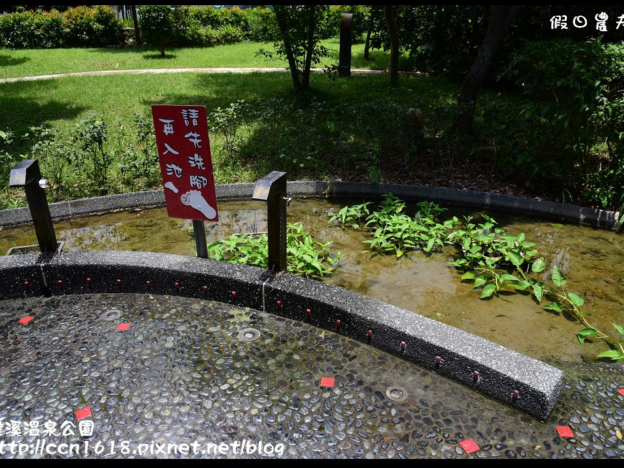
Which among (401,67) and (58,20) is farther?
(58,20)

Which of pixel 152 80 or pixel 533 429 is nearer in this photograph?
pixel 533 429

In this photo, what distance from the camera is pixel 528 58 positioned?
5.18m

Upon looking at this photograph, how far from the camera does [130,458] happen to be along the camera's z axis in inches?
86.5

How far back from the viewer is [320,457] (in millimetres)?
2223

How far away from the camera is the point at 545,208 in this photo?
17.7 ft

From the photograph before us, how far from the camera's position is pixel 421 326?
284cm

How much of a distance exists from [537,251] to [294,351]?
292 centimetres

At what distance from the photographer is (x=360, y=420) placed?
2.42 metres

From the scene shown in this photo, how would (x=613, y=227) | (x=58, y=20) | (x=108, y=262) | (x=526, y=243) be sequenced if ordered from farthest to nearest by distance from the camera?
(x=58, y=20) → (x=613, y=227) → (x=526, y=243) → (x=108, y=262)

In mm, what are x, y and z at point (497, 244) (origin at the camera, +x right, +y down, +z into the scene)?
(1730, 94, 4323)

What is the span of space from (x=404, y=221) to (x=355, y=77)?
8823 mm

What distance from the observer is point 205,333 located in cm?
308

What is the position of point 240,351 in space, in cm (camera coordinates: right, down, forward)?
(-45, 74, 291)

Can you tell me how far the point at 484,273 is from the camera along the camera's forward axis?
4080 mm

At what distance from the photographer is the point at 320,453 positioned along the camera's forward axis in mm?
2240

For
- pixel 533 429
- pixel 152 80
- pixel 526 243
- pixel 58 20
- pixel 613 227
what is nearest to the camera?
pixel 533 429

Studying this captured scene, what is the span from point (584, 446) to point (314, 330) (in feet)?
5.30

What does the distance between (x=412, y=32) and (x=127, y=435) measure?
12948 millimetres

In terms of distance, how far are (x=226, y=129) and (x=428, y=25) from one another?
7.83 meters

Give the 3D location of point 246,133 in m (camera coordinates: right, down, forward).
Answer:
(-1.10, -1.70, 7.83)

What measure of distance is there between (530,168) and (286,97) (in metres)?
5.80

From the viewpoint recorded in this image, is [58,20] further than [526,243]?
Yes
